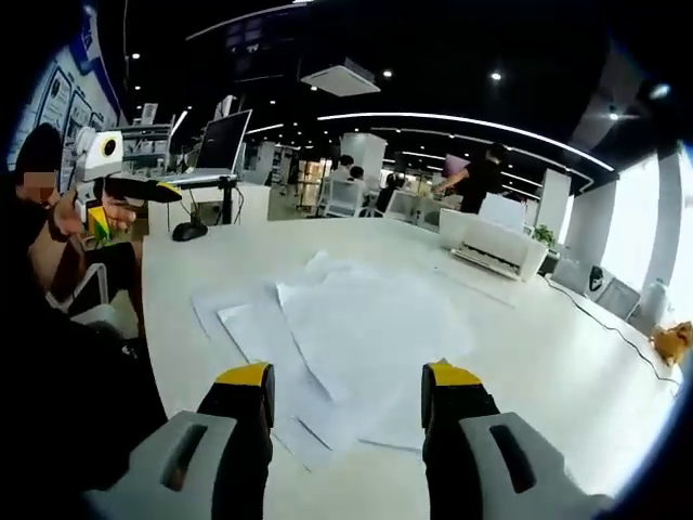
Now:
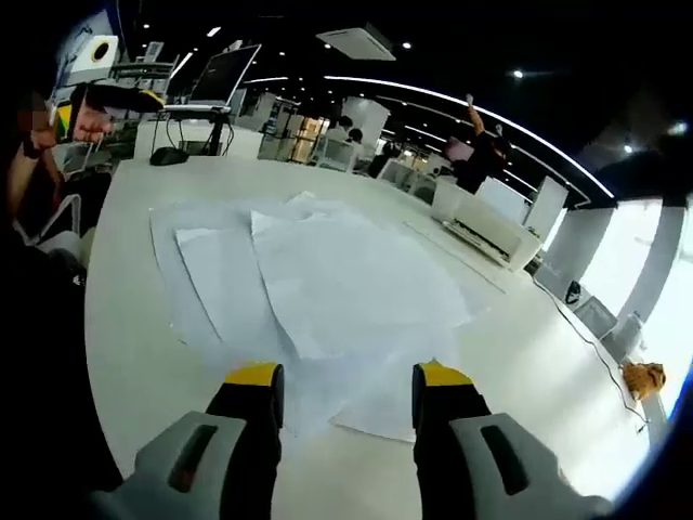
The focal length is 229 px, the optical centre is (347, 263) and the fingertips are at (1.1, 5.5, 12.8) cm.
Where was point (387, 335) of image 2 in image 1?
[402, 371]
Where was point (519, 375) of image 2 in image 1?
[545, 383]
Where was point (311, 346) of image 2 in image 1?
[341, 391]
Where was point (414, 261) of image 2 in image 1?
[422, 301]
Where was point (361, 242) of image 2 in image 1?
[375, 292]
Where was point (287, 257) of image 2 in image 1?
[313, 320]
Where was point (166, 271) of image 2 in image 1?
[217, 345]
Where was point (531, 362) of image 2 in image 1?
[554, 368]
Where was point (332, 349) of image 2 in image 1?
[357, 389]
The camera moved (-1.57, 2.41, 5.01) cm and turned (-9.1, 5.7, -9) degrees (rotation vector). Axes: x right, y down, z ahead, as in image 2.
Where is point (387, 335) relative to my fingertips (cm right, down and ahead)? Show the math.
Same point in image 1: (402, 371)
Lens distortion: too large to triangulate
Depth by eye ≈ 17.9 cm
Right of the camera ≈ 3.3 cm
Down from the camera ≈ 5.9 cm
From the fingertips = (right, down, depth) - fingertips = (3.3, 5.9, 17.9) - (1.1, 5.5, 12.8) = (2.2, 0.4, 5.1) cm
If I closed now, would that point be between the fingertips? no
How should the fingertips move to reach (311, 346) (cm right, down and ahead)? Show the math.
Same point in image 1: (341, 391)
Lens distortion: too large to triangulate
Depth by eye ≈ 14.3 cm
Right of the camera ≈ -2.4 cm
Down from the camera ≈ 5.5 cm
From the fingertips = (right, down, depth) - fingertips = (-2.4, 5.5, 14.3) - (1.1, 5.5, 12.8) = (-3.5, 0.0, 1.5) cm
If I closed now, would that point be between the fingertips? no
